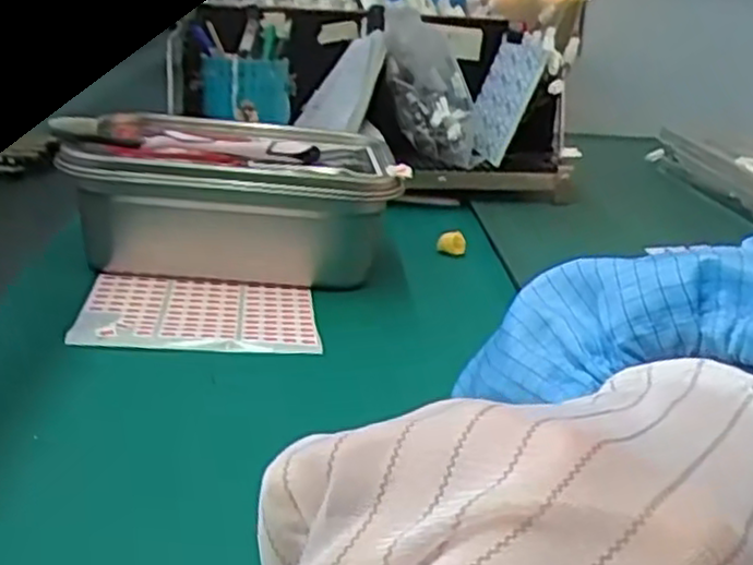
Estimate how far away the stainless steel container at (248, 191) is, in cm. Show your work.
Opposite edges: (55, 166), (402, 193)
Physical span ~ 26.6 cm
Span in pixels = sqrt((402 - 55)**2 + (193 - 166)**2) = 348 px
Focal length ~ 800 px
Distance from the camera = focal length * physical span / span in pixels = 800 * 26.6 / 348 = 61.1 cm
